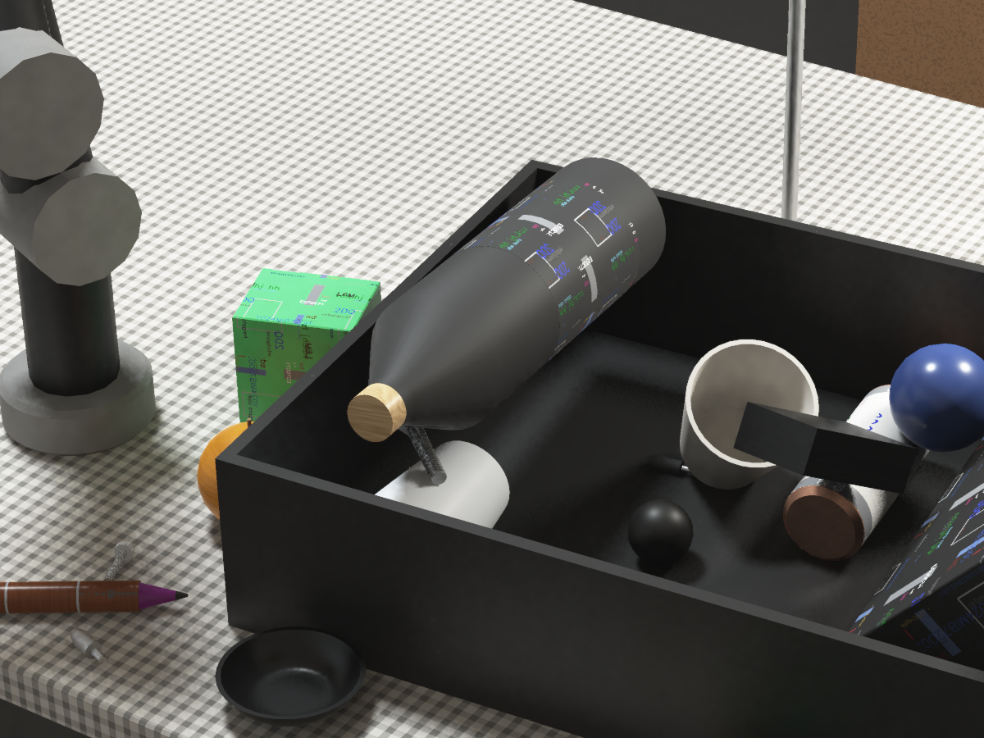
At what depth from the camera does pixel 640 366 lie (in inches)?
81.15

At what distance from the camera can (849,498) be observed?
1842 mm

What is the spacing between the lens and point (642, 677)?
5.554 ft

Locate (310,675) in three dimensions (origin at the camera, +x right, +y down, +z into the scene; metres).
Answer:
(-0.106, 0.178, 1.784)

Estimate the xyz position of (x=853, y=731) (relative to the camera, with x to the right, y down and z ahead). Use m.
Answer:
(0.193, 0.193, 1.639)

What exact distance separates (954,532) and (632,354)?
379 mm

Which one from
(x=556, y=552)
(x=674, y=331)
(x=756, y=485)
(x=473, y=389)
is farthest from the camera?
(x=674, y=331)

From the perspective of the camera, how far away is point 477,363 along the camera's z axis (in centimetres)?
179.5

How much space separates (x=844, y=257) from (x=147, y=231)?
21.46 inches

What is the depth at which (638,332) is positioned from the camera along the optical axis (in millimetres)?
2083

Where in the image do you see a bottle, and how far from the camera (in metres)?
(509,300), 1.828 metres

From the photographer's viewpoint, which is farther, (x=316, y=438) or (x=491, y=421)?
(x=491, y=421)

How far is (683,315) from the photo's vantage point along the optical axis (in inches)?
81.00

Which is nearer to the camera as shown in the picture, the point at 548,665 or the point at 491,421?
the point at 548,665

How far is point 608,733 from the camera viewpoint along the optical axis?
1726mm

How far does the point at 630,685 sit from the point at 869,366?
39.2cm

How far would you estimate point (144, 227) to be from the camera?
224.0 centimetres

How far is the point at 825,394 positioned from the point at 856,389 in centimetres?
2.1
